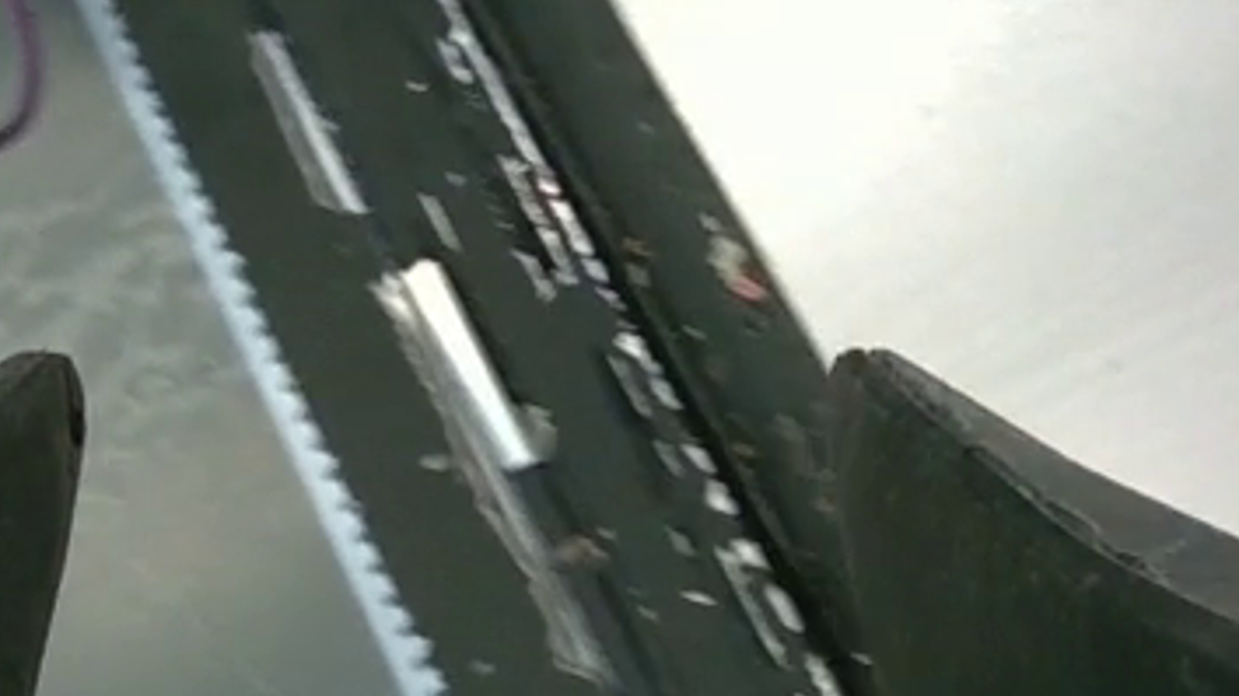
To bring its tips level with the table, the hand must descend two hundred seventy millimetres.
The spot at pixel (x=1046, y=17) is zero millimetres above the table.
